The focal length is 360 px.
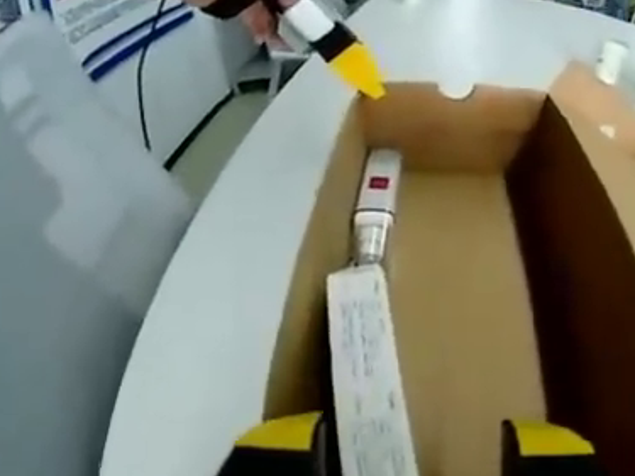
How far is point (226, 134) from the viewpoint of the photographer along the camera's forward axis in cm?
207.1

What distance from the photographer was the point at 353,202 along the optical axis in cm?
25.4

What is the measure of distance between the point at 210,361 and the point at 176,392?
0.033 metres

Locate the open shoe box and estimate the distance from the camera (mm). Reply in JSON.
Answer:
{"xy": [618, 309], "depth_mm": 121}

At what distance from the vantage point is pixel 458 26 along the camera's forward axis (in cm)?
66.0

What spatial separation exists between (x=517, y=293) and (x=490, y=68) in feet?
1.386

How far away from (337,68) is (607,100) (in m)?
0.224

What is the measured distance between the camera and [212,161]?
1889mm

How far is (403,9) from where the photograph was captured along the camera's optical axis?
812 millimetres

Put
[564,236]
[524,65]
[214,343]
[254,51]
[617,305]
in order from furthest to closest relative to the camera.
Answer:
[254,51] → [524,65] → [214,343] → [564,236] → [617,305]

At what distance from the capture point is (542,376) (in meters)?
0.165

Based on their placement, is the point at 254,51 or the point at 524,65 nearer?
the point at 524,65

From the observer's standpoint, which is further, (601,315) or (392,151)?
(392,151)

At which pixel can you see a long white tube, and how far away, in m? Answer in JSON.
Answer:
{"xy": [373, 385], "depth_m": 0.127}

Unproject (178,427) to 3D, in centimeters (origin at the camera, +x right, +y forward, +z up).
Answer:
(-9.6, 19.3, -11.5)

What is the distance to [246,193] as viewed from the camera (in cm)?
33.1

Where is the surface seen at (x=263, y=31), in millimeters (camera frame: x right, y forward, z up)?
(-54, 253, 164)

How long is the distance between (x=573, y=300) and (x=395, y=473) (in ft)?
0.484

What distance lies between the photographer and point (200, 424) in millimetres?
193
